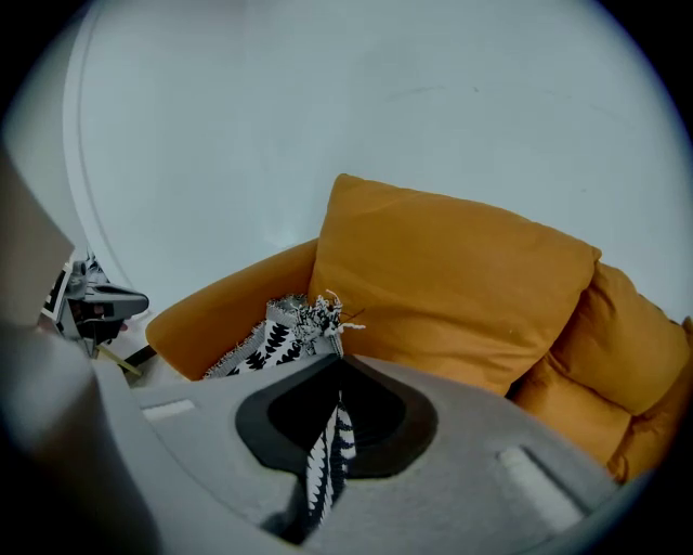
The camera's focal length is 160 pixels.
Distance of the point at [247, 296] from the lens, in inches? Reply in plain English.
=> In camera coordinates, the point at [247, 296] has a depth of 14.3 inches.
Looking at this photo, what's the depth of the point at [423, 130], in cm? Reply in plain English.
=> The point at [423, 130] appears at a camera distance of 26.5 centimeters.
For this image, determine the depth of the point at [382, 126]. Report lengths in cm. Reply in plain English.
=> In this image, the depth of the point at [382, 126] is roughly 32.0 centimeters.
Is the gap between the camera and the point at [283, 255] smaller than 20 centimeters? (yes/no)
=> no
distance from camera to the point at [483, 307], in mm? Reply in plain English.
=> From where the picture was taken, the point at [483, 307] is about 161 millimeters away.
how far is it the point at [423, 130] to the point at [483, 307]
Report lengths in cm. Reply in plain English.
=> Going straight from the point at [423, 130] to the point at [483, 307] covers 36.6 centimeters.
